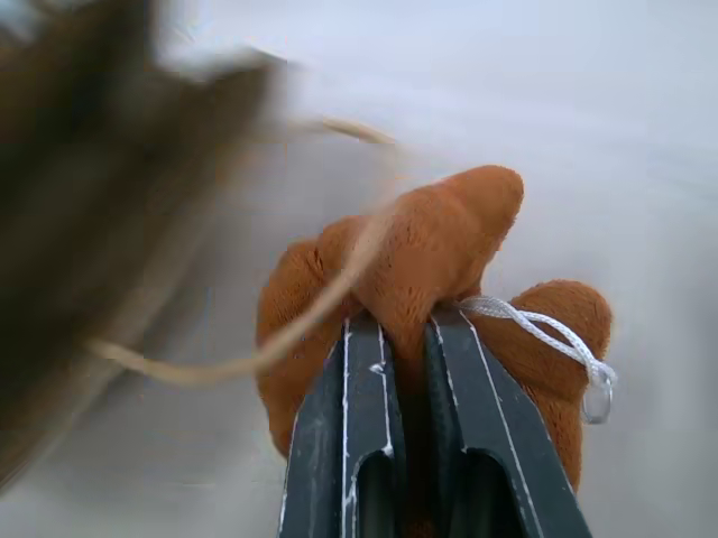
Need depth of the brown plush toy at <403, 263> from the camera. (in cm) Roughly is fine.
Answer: around 9 cm
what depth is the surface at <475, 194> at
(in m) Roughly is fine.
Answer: around 0.11 m
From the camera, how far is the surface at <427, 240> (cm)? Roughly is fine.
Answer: around 9 cm
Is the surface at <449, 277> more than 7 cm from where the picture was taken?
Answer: yes
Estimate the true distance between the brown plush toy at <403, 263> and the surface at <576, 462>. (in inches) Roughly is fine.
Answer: around 2 in
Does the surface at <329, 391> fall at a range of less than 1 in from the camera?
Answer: no
